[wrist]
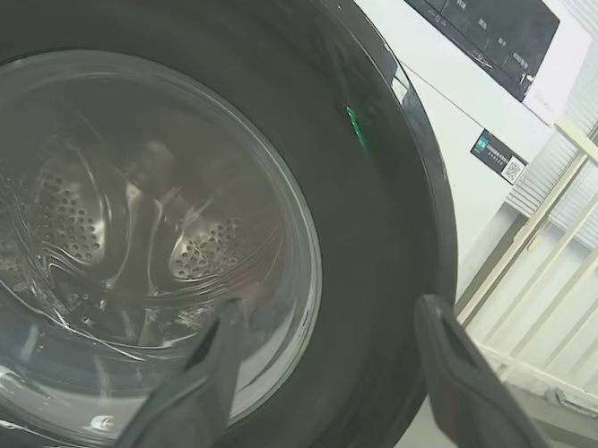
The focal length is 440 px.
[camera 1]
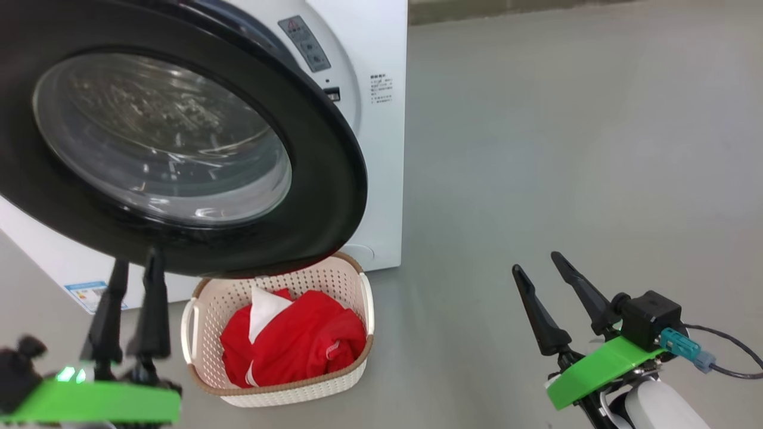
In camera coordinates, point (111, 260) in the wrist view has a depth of 40.1 centimeters.
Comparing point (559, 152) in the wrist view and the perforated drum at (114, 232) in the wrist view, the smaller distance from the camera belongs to the perforated drum at (114, 232) in the wrist view.
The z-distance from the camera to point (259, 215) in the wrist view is 37.7 centimeters.
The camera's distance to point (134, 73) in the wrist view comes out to 31.4 centimeters.
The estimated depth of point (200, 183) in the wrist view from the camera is 37.6 centimeters.
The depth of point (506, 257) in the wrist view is 148.7 centimeters.
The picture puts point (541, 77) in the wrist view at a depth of 40.3 centimeters.
